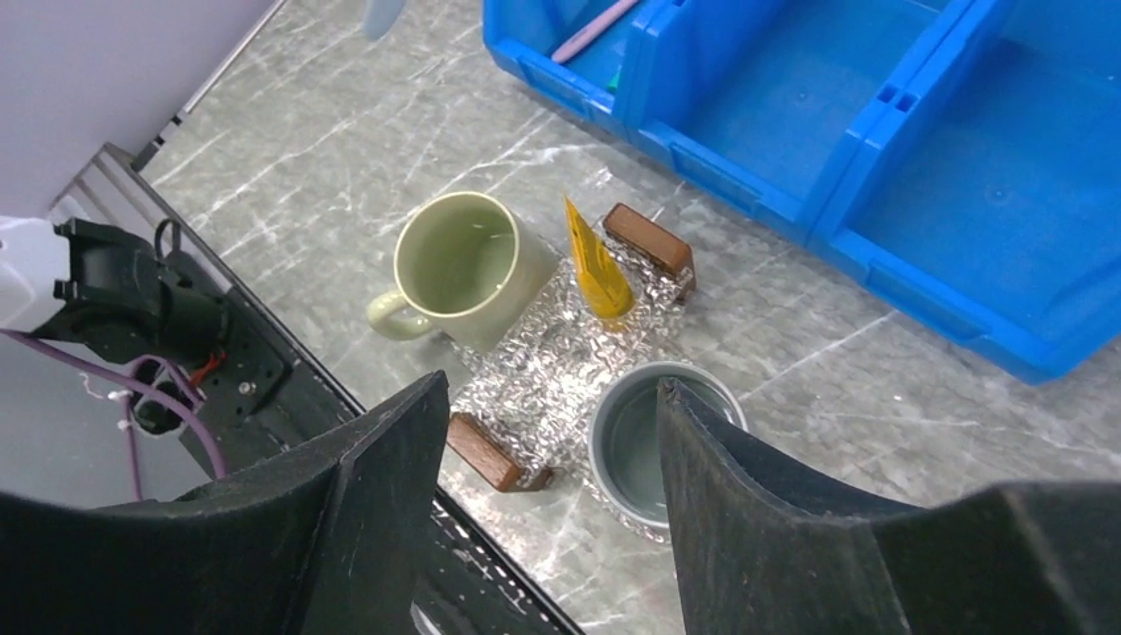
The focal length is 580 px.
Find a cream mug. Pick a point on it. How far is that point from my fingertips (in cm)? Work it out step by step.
Where the fingertips would meet: at (548, 387), depth: about 14.9 cm
Cream mug: at (472, 261), depth: about 46.3 cm
Forward = object depth - fingertip depth = 46.3 - 14.9 = 31.4 cm
Right of the fingertips: about -7.3 cm
Down from the fingertips: about -6.2 cm
Total distance = sqrt(forward^2 + right^2 + down^2) = sqrt(31.4^2 + (-7.3)^2 + (-6.2)^2) = 32.8 cm
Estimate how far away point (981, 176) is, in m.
0.393
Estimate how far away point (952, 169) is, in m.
0.399
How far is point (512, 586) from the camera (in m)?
0.401
